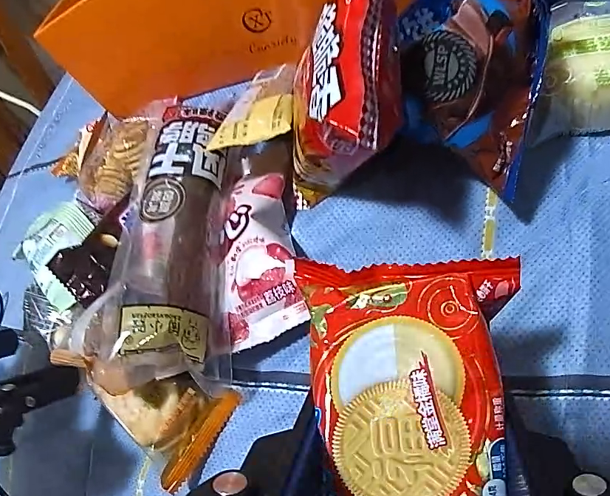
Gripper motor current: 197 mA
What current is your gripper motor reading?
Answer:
My gripper motor current reads 197 mA.
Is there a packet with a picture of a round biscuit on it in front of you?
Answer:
Yes, there is.
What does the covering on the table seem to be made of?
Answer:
It seems to be made of a blue fabric-like material.
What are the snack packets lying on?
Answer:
On a blue cloth
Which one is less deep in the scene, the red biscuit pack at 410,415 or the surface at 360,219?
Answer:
red biscuit pack at 410,415
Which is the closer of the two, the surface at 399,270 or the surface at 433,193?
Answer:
surface at 399,270
